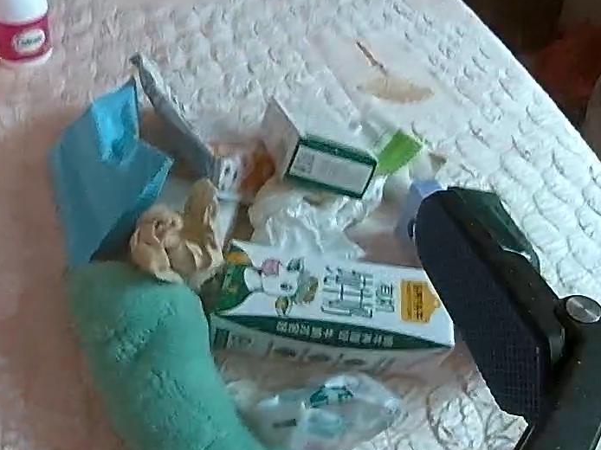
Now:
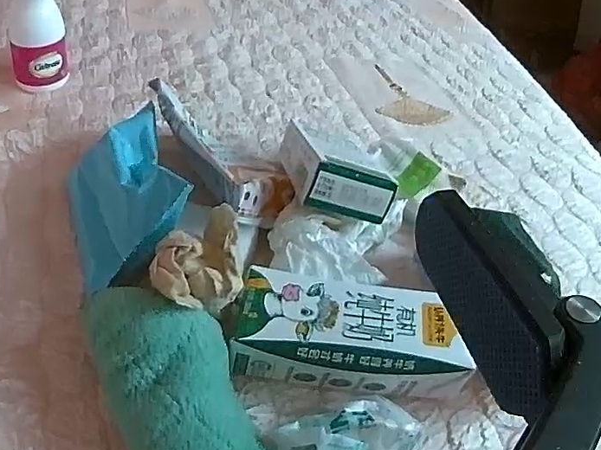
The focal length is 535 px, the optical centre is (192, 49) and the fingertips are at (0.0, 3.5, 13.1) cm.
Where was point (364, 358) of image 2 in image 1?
[343, 333]
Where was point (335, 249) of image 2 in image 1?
[315, 225]
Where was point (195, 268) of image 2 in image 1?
[176, 242]
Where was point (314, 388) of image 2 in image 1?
[294, 363]
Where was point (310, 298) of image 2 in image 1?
[289, 272]
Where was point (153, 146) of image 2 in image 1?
[135, 121]
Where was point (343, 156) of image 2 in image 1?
[324, 132]
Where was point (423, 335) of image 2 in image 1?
[402, 311]
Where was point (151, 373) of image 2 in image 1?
[132, 347]
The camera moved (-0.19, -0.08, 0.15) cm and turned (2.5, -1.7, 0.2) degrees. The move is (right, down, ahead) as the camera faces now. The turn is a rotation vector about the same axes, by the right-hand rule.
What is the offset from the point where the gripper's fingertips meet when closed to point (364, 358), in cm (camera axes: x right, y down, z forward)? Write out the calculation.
Same point in image 1: (343, 333)
Lens distortion: too large to triangulate
Depth ≈ 20.2 cm
Right of the camera ≈ 7.7 cm
Down from the camera ≈ 13.9 cm
From the fingertips = (right, down, depth) - fingertips = (7.7, 13.9, 20.2) - (0.0, 3.5, 13.1) = (7.7, 10.4, 7.1) cm
If I closed now, would that point be between the fingertips? no
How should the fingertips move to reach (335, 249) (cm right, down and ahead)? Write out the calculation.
Same point in image 1: (315, 225)
Lens distortion: too large to triangulate
Depth ≈ 26.4 cm
Right of the camera ≈ 7.6 cm
Down from the camera ≈ 10.7 cm
From the fingertips = (right, down, depth) - fingertips = (7.6, 10.7, 26.4) - (0.0, 3.5, 13.1) = (7.6, 7.2, 13.3) cm
If I closed now, would that point be between the fingertips? no
